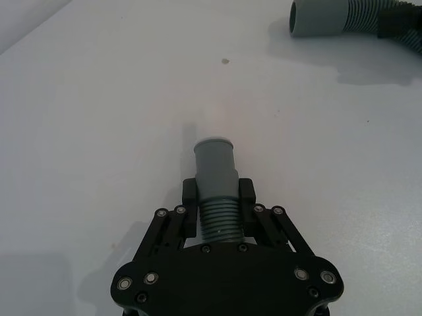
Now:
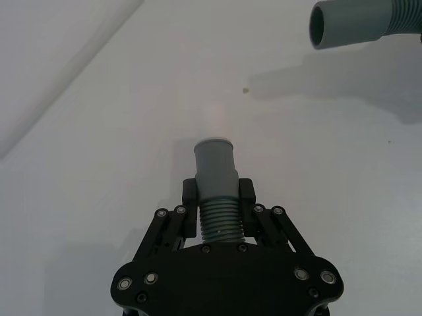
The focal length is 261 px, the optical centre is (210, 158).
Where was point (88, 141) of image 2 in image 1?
[43, 98]
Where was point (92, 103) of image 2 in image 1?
[54, 59]
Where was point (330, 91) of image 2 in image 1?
[312, 71]
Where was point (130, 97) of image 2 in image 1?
[100, 57]
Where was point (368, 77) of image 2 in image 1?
[349, 61]
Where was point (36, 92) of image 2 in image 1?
out of view
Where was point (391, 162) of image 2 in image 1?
[371, 142]
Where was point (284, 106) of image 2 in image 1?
[267, 80]
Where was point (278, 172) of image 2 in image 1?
[258, 144]
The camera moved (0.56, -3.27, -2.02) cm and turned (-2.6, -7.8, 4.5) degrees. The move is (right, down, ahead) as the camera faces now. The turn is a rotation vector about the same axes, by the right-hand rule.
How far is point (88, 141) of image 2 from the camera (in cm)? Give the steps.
Match in image 1: (43, 98)
Lens distortion: small
Without the rotation = (43, 98) rotated by (2.6, 7.8, -4.5) degrees = (84, 101)
Shift in y = 101 - 141 = -40 px
Pixels from centre = 101 - 158 = -57 px
Depth = (focal length * move down - pixels from centre * move ahead) / shift = (261 * (-3.27) - (-57) * (-2.02)) / (-40) = (-853.47 - 115.14) / (-40) = -968.61 / (-40) = 24.2 cm
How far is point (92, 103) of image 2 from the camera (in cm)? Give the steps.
Match in image 1: (54, 59)
Lens distortion: small
Without the rotation = (54, 59) rotated by (2.6, 7.8, -4.5) degrees = (90, 63)
Shift in y = 63 - 103 = -40 px
Pixels from centre = 63 - 158 = -95 px
Depth = (focal length * move down - pixels from centre * move ahead) / shift = (261 * (-3.27) - (-95) * (-2.02)) / (-40) = (-853.47 - 191.9) / (-40) = -1045.37 / (-40) = 26.1 cm
